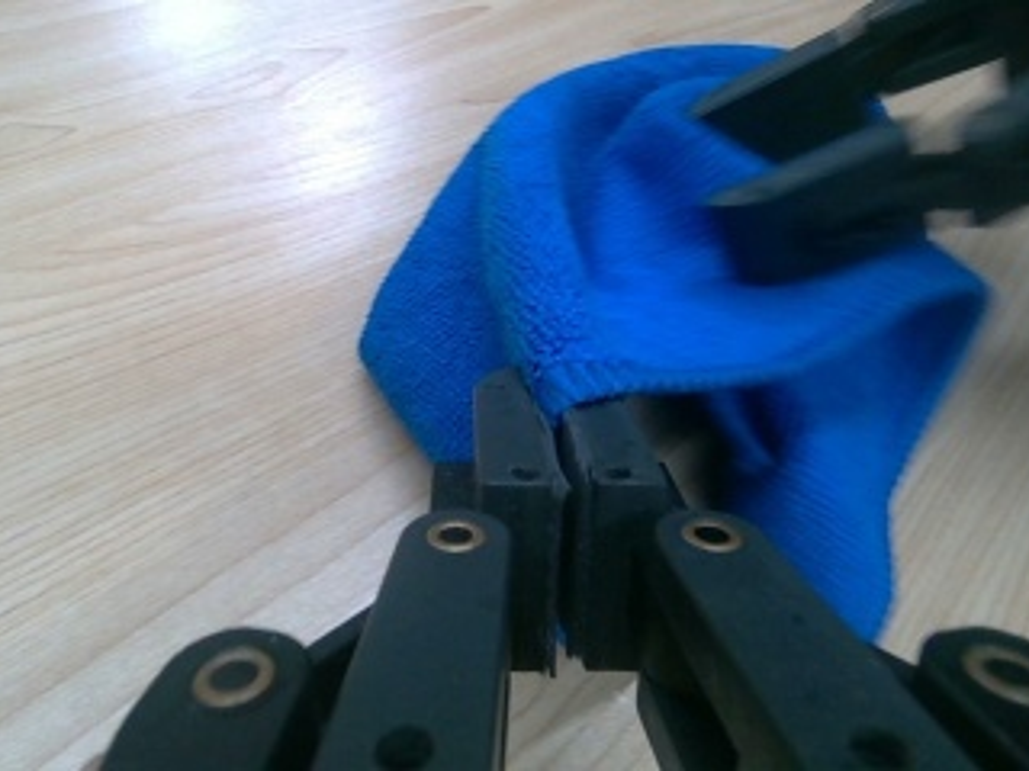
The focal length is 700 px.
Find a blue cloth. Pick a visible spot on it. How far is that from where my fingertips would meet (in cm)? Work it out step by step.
Where the fingertips would meet: pixel (530, 425), depth: about 11.2 cm
Blue cloth: pixel (564, 277), depth: about 11.4 cm
Ahead = object depth - fingertip depth = 11.4 - 11.2 = 0.2 cm
Right of the fingertips: about 0.6 cm
Down from the fingertips: about -2.4 cm
Distance = sqrt(ahead^2 + right^2 + down^2) = sqrt(0.2^2 + 0.6^2 + (-2.4)^2) = 2.5 cm
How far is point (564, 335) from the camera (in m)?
0.104
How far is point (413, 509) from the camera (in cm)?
14.9
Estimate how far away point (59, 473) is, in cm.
14.4
